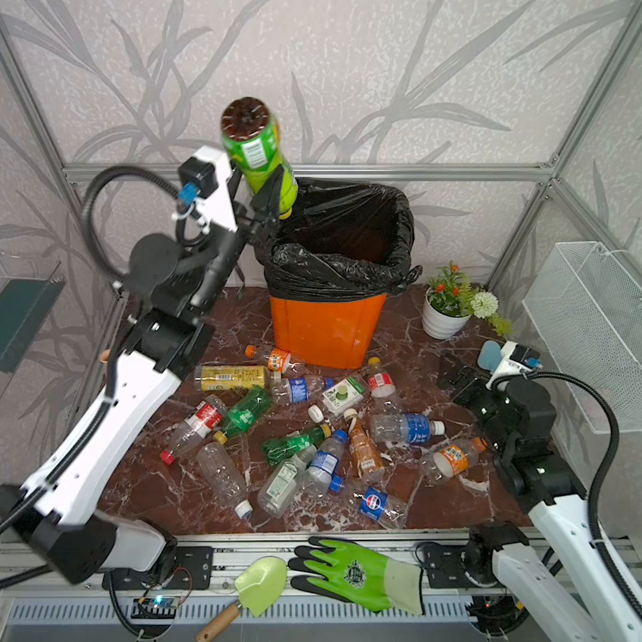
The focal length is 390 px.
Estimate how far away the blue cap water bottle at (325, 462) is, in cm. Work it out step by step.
Edge pixels: (309, 494), (341, 430)
True size: about 16.2 cm
Size in pixels = sqrt((341 - 309)^2 + (494 - 430)^2) = 72 px
Depth = focal length * true size / size in pixels = 390 * 16.2 / 72 = 87.8 cm
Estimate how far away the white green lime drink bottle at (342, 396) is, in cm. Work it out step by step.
Edge pixels: (323, 408), (361, 383)
True size: about 11.3 cm
Size in pixels = sqrt((361 - 323)^2 + (408 - 383)^2) = 45 px
Depth = focal length * true size / size in pixels = 390 * 11.3 / 45 = 97.9 cm
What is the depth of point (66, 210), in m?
1.007
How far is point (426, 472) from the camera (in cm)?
83.9
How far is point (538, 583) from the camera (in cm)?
57.1
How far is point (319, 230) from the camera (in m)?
1.003
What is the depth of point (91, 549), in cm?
42.4
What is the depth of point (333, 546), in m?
0.766
